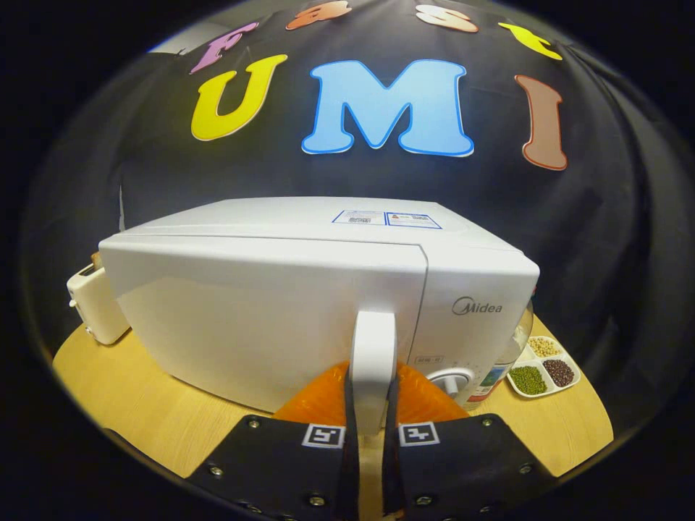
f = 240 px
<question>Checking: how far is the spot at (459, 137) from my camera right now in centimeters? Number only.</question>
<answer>38.5</answer>
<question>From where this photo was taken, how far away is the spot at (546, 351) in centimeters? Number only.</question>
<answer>26.3</answer>
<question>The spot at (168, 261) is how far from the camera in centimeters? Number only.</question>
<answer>12.6</answer>
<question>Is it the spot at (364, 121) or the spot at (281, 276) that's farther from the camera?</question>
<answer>spot at (364, 121)</answer>
